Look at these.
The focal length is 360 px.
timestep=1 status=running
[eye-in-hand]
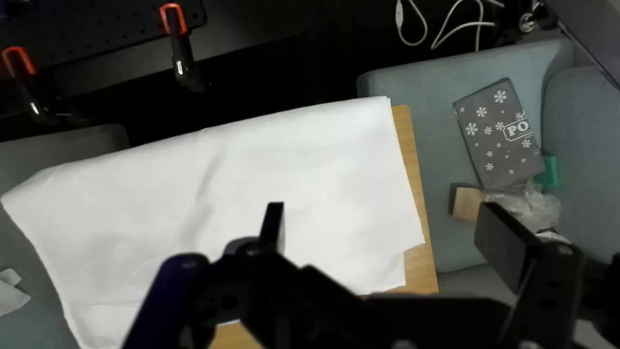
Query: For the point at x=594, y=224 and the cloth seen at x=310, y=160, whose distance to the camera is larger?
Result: the point at x=594, y=224
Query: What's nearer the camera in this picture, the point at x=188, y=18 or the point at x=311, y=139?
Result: the point at x=188, y=18
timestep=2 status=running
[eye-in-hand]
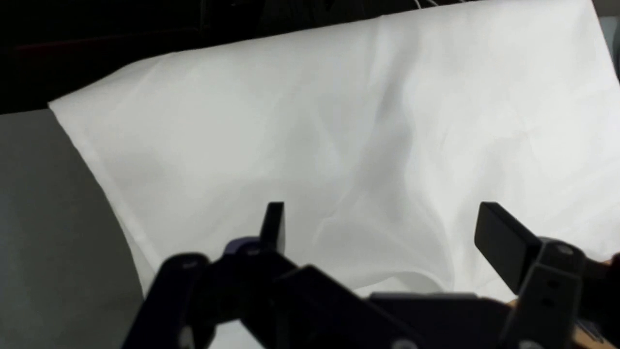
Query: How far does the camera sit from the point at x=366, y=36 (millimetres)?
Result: about 396 millimetres
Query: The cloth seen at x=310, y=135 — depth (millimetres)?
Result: about 375 millimetres
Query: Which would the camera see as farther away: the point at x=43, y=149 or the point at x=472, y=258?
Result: the point at x=43, y=149
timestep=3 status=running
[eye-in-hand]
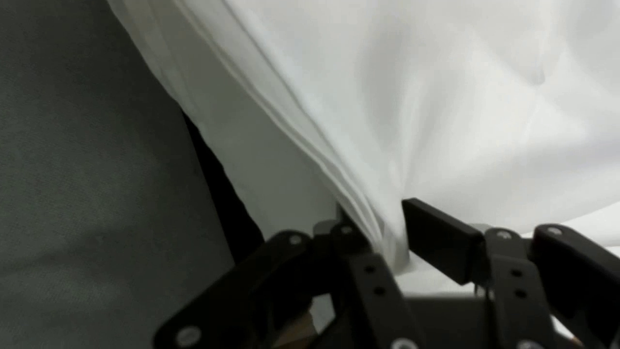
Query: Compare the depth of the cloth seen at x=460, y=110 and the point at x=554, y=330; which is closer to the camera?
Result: the point at x=554, y=330
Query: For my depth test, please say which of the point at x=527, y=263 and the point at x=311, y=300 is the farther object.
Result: the point at x=311, y=300
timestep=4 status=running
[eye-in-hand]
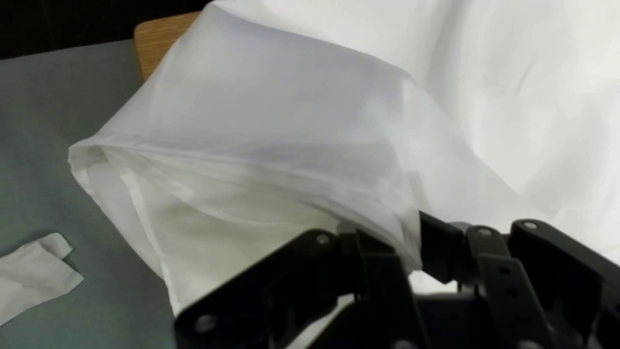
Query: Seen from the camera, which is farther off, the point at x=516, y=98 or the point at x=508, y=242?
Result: the point at x=516, y=98
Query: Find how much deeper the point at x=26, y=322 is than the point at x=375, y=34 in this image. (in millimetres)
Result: about 369 millimetres
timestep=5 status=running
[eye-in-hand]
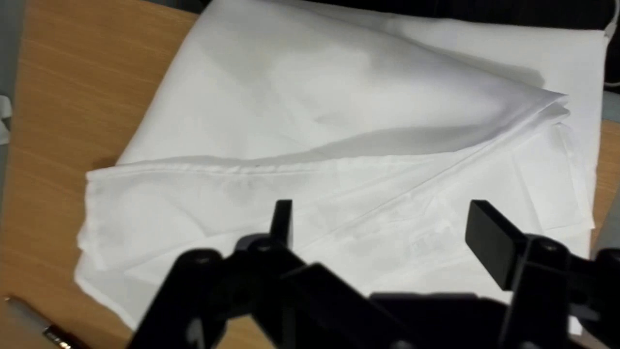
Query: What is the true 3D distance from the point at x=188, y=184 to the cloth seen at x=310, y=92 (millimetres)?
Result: about 167 millimetres
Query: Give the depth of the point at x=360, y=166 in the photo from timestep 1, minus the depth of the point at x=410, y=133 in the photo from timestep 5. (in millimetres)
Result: 311 millimetres
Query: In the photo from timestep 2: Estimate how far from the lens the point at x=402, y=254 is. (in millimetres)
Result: about 385 millimetres
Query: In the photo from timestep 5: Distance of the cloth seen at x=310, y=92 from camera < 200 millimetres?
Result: no
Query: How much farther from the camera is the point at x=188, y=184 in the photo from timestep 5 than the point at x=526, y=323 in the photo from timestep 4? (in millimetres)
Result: 318 millimetres
